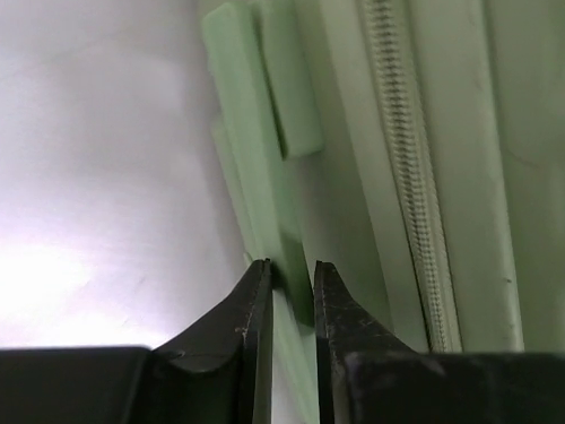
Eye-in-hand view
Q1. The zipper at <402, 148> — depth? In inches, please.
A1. 4.7 in

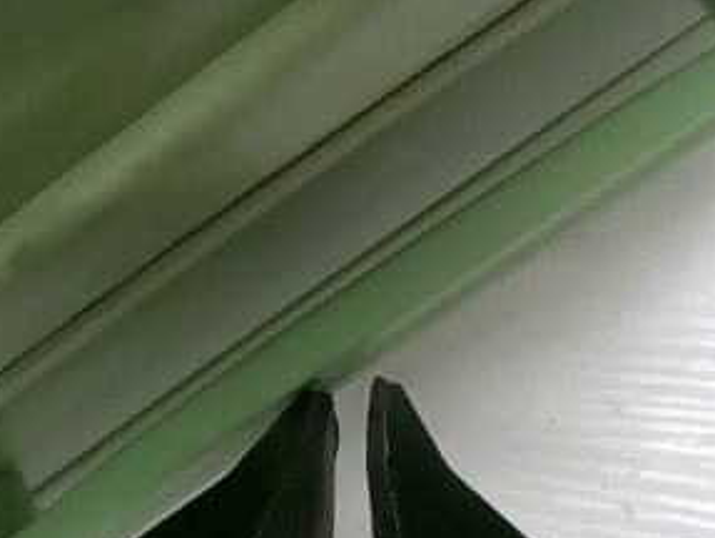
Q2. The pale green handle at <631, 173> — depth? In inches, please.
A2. 5.3 in

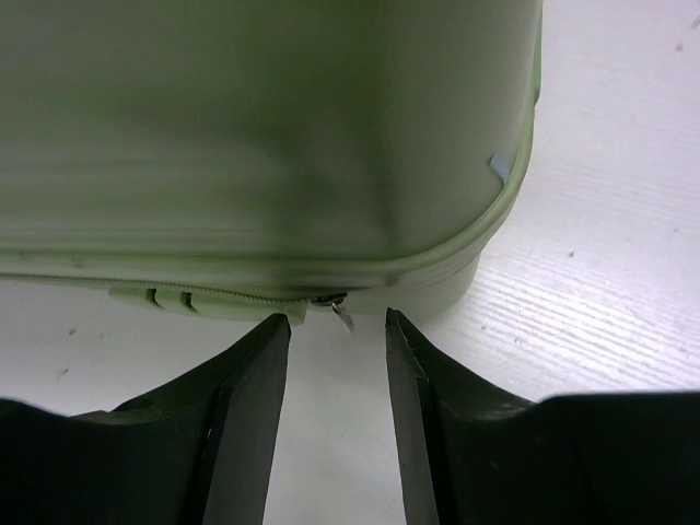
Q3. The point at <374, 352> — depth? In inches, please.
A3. 9.7 in

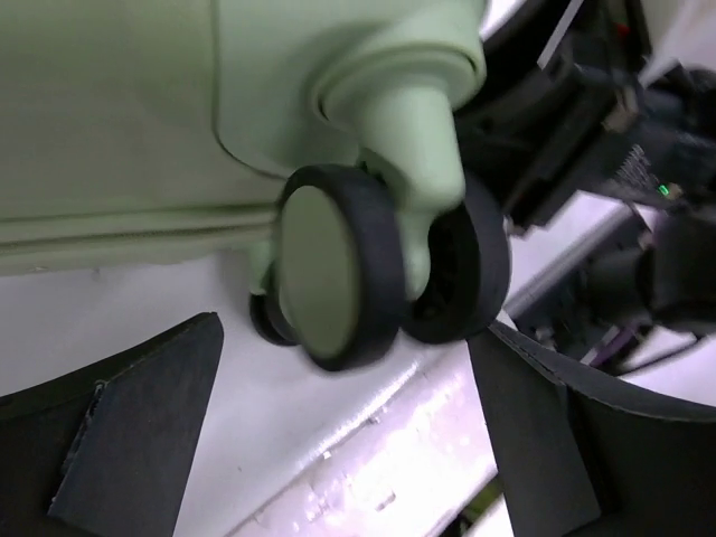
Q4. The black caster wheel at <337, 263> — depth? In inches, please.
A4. 3.7 in

